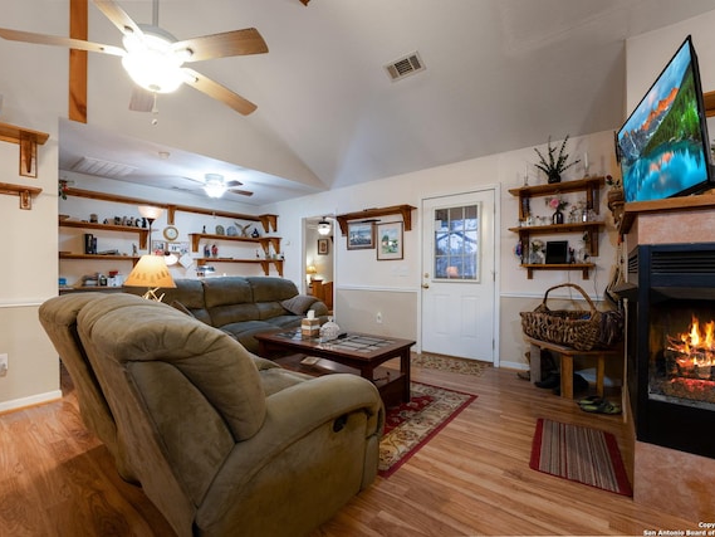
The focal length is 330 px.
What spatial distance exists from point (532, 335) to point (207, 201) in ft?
16.8

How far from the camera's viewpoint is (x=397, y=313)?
462cm

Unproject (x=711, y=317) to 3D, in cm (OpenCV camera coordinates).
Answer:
(156, 22, 151)

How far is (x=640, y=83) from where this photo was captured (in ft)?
7.82

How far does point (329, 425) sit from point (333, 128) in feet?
11.9

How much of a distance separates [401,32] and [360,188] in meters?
2.33

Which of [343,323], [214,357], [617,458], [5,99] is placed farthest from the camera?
[343,323]

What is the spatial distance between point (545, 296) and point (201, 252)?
494 cm

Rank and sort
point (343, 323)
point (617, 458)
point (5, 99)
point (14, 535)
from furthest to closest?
point (343, 323)
point (5, 99)
point (617, 458)
point (14, 535)

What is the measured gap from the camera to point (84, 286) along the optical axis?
4055 mm

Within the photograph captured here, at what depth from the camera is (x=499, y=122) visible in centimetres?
346

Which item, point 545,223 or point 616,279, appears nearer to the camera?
point 616,279

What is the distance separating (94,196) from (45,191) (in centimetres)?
173

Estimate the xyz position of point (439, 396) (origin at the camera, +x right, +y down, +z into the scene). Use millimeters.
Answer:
(693, 1095, 2872)

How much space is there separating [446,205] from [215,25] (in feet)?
10.0

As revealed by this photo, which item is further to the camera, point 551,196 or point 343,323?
point 343,323

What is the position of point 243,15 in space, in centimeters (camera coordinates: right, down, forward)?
(-104, -229, 300)

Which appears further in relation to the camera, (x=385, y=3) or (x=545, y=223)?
(x=545, y=223)

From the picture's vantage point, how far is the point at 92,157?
3709 mm

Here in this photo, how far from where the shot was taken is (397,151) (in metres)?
4.19

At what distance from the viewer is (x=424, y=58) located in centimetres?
302

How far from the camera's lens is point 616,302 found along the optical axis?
9.90 ft

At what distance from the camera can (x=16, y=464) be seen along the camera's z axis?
6.05ft
